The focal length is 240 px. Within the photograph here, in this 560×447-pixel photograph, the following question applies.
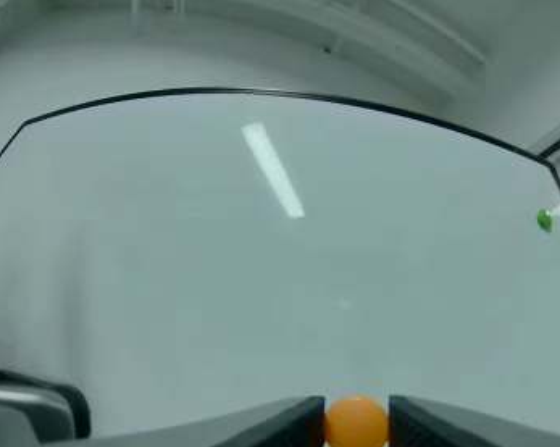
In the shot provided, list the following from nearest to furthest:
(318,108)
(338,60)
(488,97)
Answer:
1. (318,108)
2. (488,97)
3. (338,60)

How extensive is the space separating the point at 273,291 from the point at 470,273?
0.200 meters

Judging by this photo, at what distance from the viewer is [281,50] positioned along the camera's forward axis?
5.293ft

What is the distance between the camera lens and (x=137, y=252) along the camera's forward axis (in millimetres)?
244

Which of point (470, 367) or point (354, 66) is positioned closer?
point (470, 367)

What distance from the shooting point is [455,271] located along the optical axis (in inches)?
7.75

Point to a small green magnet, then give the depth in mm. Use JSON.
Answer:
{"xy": [544, 218], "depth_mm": 215}

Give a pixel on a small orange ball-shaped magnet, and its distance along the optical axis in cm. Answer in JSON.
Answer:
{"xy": [357, 430], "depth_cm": 7.5}

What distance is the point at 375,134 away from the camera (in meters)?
0.311

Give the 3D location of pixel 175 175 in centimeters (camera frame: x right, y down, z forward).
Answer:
(-12.2, -5.7, 29.4)

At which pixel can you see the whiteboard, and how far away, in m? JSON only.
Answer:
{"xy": [242, 276], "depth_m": 0.218}

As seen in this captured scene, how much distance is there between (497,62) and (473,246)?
1.980 metres

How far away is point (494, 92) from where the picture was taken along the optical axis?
3.817ft

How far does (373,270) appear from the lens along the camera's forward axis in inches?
8.19

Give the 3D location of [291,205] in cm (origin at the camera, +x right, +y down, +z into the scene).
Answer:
(1.1, -1.8, 25.5)

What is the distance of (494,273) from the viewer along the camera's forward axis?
0.190m

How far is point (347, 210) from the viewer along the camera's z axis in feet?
0.808

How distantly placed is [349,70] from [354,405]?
6.800 ft

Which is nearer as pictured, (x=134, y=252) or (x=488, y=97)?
(x=134, y=252)

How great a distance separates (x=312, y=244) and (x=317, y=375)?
0.116 meters
